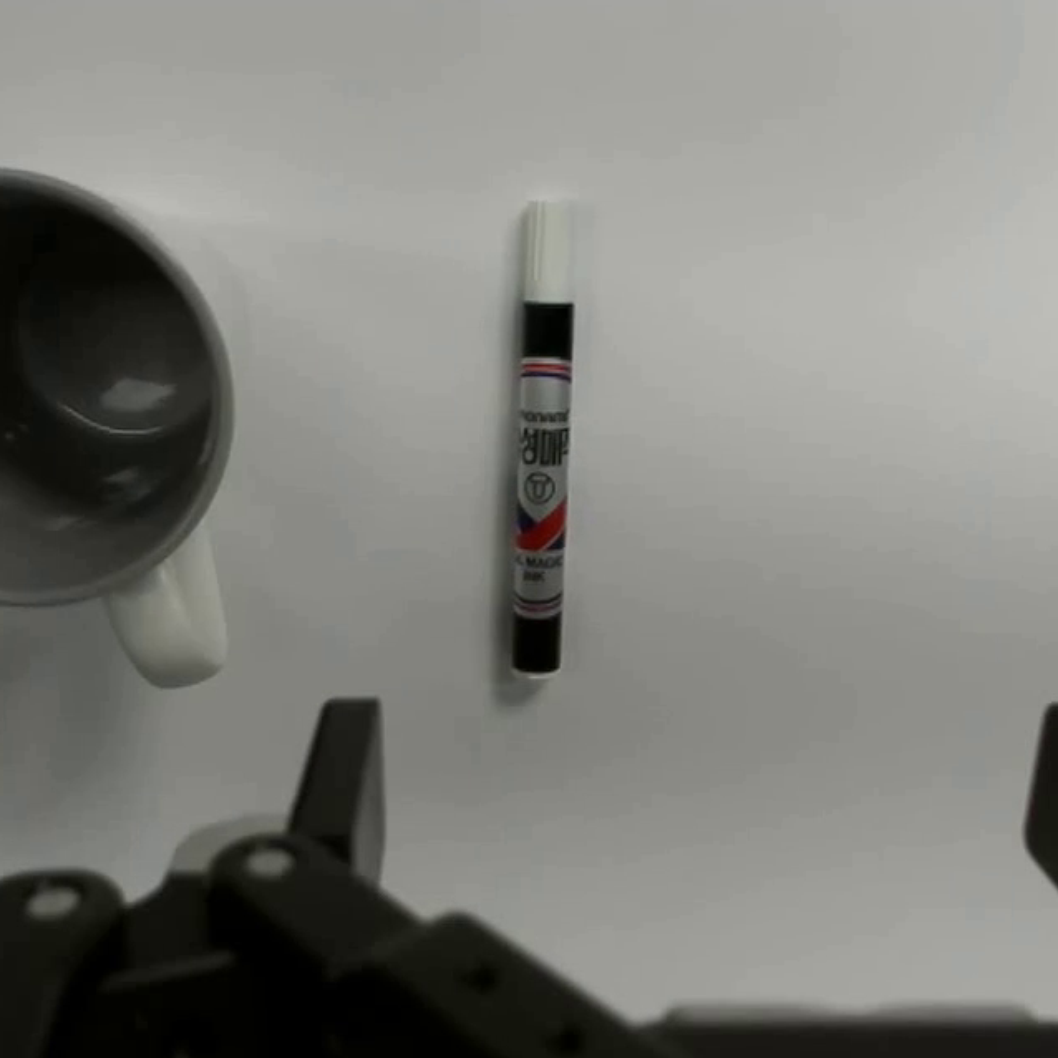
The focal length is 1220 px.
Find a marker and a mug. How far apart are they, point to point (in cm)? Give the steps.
Marker: at (551, 317), depth ≈ 35.3 cm
Mug: at (5, 362), depth ≈ 34.0 cm
Offset in the image plane ≈ 15.4 cm
Depth offset = 35.3 - 34.0 = 1.3 cm
Total distance = √(offset in the image plane² + depth offset²) = √(15.4² + 1.3²) = 15.5 cm
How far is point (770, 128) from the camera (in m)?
0.358
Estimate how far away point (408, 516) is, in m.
0.382
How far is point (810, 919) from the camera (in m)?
0.443
